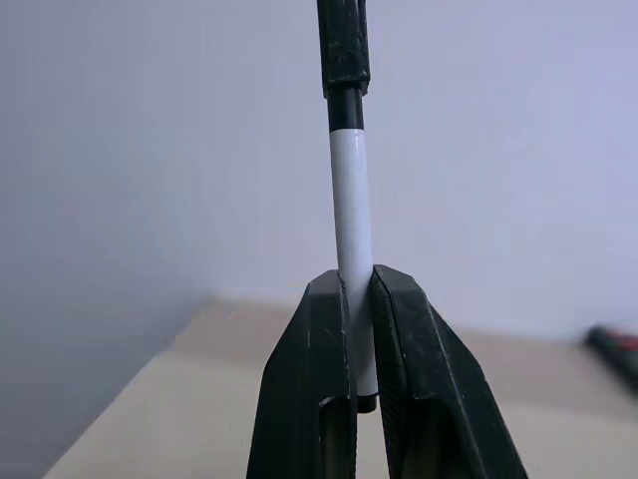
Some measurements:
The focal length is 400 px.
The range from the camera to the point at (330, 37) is 90 mm.
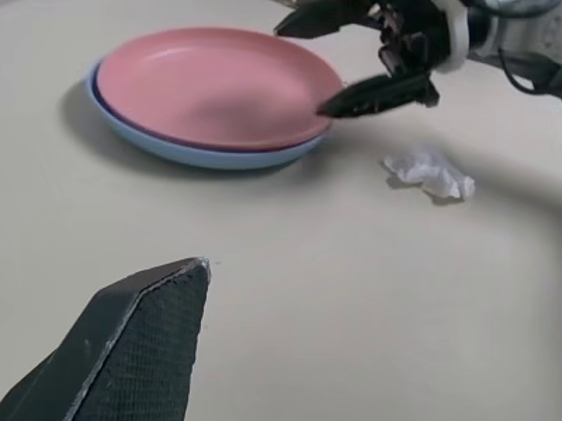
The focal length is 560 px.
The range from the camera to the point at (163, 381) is 82 mm.
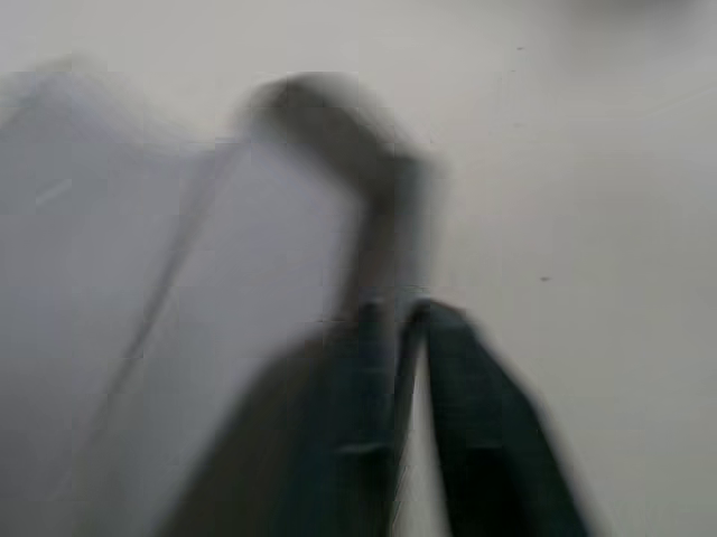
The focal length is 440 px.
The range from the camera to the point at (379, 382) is 70 mm.
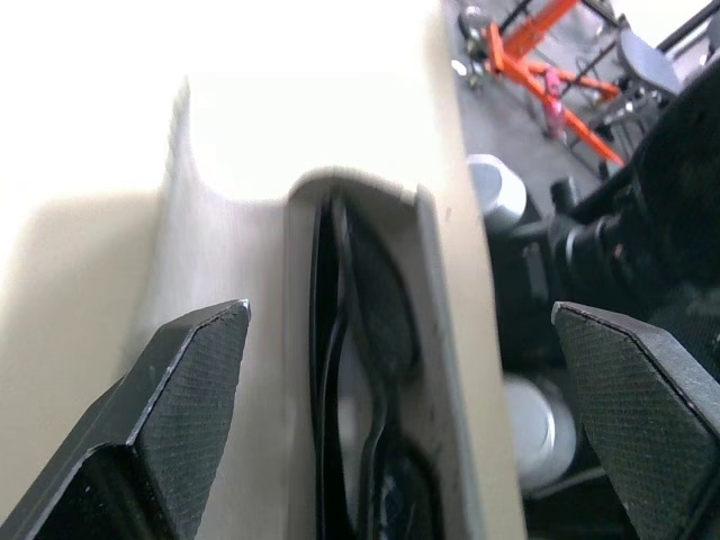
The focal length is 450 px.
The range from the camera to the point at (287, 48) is 210 mm.
